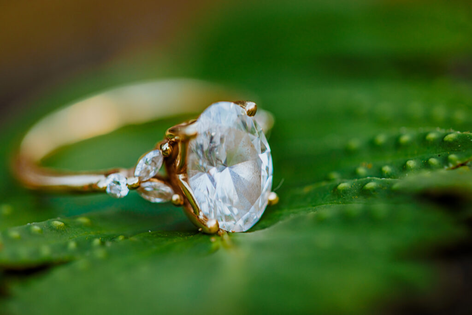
dist the engagement ring at (185, 151) to the gold prong at (195, 209)	0.5 cm.
camera depth of the engagement ring	4.4 cm.
pixel (463, 117) ↔ the center gemstone at (230, 166) distance	1.9 cm.
the gold prong at (195, 209) range from camera	4.3 cm.
estimated depth of the center gemstone	4.3 cm.
range pixel (425, 29) to pixel (121, 187)	4.1 cm.
camera-nearest of pixel (138, 175) and pixel (425, 29)	Pixel (138, 175).
